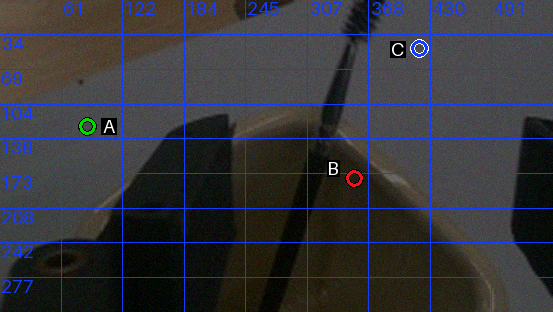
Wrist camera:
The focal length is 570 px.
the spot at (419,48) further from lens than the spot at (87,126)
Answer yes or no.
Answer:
Yes
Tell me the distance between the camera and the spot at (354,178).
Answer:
15.5 centimetres
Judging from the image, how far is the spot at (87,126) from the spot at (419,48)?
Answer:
21.6 centimetres
